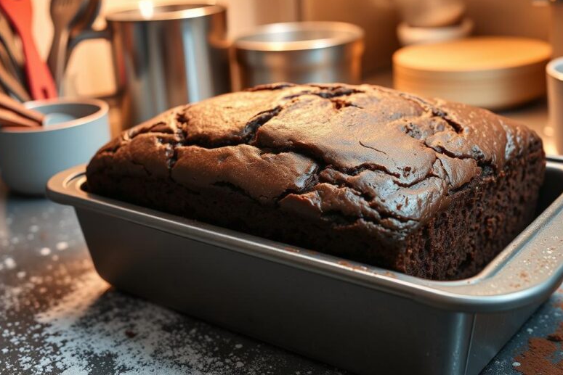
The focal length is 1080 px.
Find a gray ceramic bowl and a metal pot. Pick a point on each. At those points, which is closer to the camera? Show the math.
Gray ceramic bowl: at (50, 143), depth ≈ 84.6 cm
Metal pot: at (168, 54), depth ≈ 94.3 cm
Comparison: 84.6 < 94.3
Closer: gray ceramic bowl
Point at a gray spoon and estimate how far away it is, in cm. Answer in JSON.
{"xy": [64, 20], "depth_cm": 95.3}
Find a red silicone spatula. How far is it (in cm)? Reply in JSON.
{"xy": [22, 25], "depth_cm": 93.8}
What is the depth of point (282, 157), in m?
0.651
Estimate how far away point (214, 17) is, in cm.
94.9
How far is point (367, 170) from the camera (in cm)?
63.4
